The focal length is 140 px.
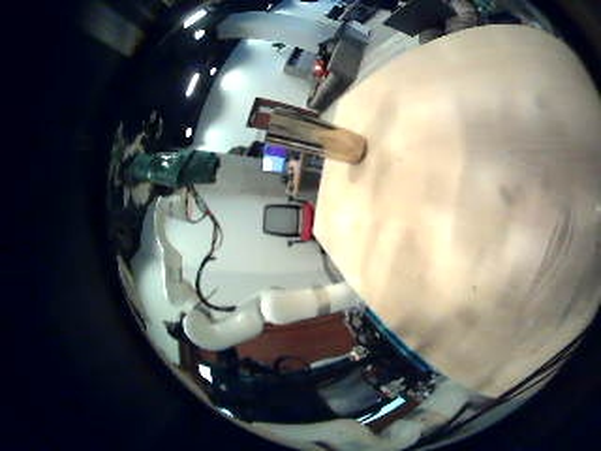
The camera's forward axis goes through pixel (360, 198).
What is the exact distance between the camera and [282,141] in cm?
31.6

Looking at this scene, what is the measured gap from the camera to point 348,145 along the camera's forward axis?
383 millimetres

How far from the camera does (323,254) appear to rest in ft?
6.934

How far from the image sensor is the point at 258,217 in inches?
75.08

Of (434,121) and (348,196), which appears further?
(348,196)

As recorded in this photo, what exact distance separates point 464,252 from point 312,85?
4.085m

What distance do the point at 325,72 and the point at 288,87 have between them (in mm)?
1274

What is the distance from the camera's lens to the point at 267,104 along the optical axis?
252.8 centimetres

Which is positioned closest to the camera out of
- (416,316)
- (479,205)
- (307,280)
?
(479,205)

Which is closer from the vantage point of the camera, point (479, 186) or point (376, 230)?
point (479, 186)

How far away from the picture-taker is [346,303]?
0.387 metres

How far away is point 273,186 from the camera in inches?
84.62

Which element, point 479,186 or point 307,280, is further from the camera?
point 307,280

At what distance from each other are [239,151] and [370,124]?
322.5 centimetres

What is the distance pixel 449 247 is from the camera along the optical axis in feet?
0.649

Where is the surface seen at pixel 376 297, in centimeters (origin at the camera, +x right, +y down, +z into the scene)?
(3.8, 25.0, 30.8)

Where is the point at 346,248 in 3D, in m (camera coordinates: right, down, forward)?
(-0.049, 0.166, 0.446)

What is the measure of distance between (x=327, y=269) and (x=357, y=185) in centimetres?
202.9

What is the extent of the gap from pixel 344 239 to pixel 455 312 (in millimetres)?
372

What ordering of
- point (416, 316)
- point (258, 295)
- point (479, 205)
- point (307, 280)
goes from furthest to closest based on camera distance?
1. point (307, 280)
2. point (258, 295)
3. point (416, 316)
4. point (479, 205)

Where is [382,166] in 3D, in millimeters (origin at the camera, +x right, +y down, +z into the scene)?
(53, -82, 353)

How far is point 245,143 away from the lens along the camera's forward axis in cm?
248.2

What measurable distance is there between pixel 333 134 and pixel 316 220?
487 mm
